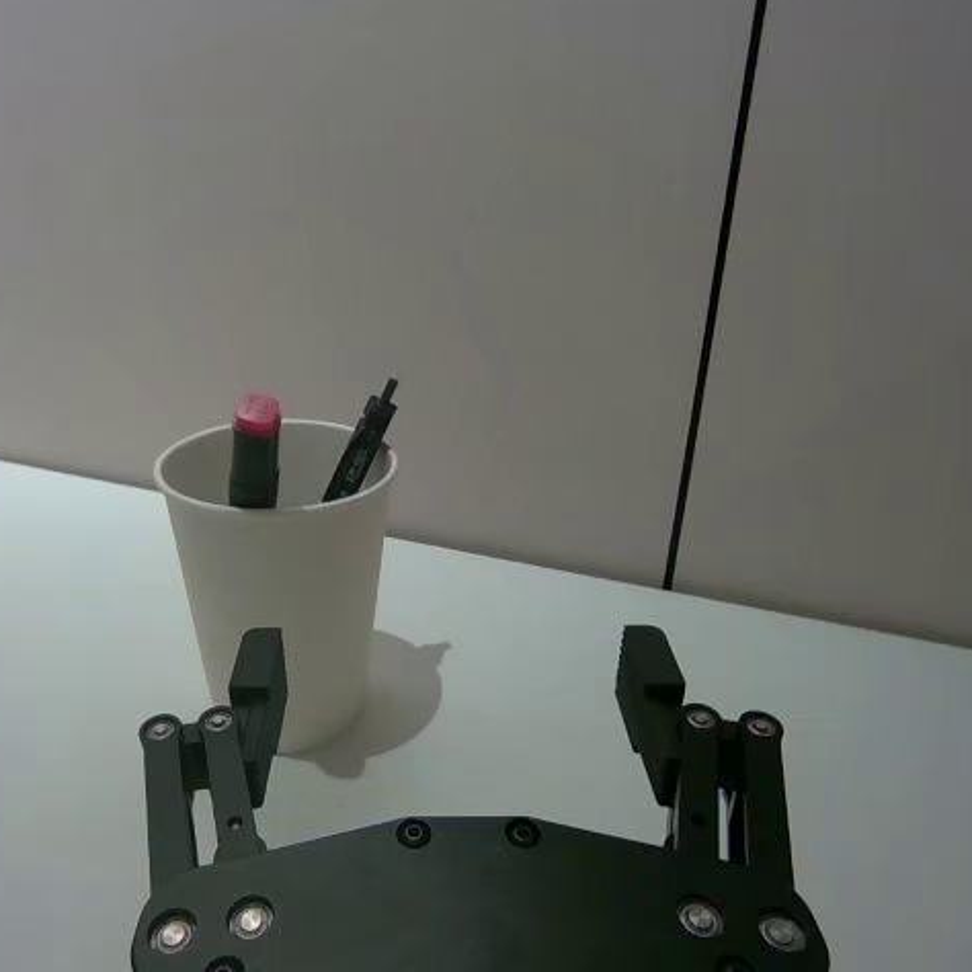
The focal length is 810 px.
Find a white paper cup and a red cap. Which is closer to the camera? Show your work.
White paper cup: pixel (296, 567), depth ≈ 27.2 cm
Red cap: pixel (259, 409), depth ≈ 24.2 cm
Compare the depths: 24.2 < 27.2
Closer to the camera: red cap
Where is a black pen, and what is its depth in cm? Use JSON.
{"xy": [368, 437], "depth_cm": 31.1}
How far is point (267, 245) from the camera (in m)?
0.45
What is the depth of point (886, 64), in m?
0.32
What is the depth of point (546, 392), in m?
0.42
